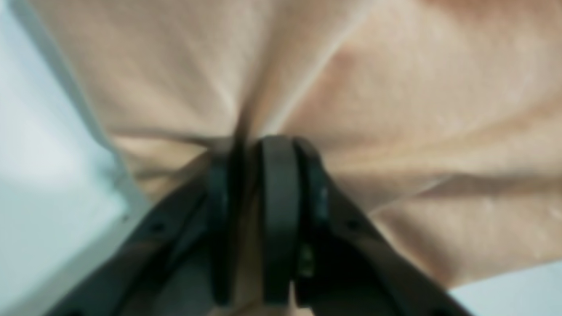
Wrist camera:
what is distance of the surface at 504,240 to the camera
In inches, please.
About 5.2 in from the camera.
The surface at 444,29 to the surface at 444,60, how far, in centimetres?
Around 0.9 cm, point to point.
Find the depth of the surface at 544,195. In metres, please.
The surface at 544,195 sits about 0.130 m away.
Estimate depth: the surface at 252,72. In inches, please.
The depth is 4.5 in.
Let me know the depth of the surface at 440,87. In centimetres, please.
12.2 cm, roughly.
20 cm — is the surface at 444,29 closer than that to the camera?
yes
